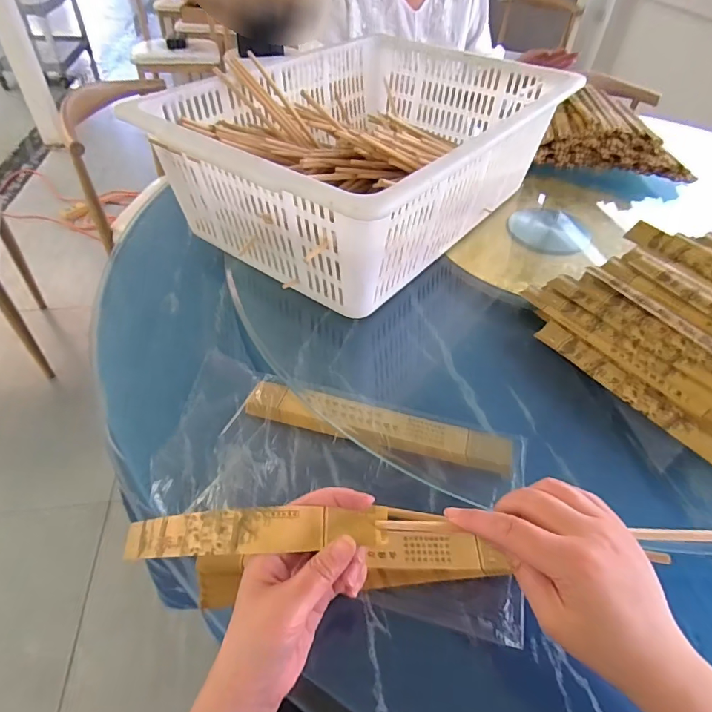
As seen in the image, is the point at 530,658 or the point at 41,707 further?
the point at 41,707

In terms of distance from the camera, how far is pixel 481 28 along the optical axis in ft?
3.235

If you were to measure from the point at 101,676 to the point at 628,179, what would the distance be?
1359 mm

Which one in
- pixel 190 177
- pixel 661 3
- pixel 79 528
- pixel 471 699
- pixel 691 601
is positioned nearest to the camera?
pixel 471 699

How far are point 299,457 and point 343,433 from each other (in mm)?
50

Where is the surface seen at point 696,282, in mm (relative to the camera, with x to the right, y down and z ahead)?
(357, -77, 478)

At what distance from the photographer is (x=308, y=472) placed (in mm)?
421

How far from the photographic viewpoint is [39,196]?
1.696 metres

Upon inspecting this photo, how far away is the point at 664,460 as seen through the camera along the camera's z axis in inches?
17.17

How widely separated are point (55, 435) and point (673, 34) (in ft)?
8.145

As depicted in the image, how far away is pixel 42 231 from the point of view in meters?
1.535

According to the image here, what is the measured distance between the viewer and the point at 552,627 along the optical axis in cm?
27.9

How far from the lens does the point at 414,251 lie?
517 millimetres

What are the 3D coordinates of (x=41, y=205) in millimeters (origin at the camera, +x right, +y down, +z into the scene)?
(-1161, -554, 1678)

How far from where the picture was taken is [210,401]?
18.87 inches

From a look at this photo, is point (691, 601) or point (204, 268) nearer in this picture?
point (691, 601)

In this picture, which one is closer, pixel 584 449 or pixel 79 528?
pixel 584 449

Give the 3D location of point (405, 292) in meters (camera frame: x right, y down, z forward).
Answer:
(0.062, -0.080, 0.576)

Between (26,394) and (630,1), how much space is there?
2.438m

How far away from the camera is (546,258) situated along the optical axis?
0.626 metres

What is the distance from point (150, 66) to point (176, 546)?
2.076 m

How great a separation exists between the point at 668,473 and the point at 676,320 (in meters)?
0.150

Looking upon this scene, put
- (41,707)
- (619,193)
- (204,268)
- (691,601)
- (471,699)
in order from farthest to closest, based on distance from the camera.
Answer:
(41,707)
(619,193)
(204,268)
(691,601)
(471,699)
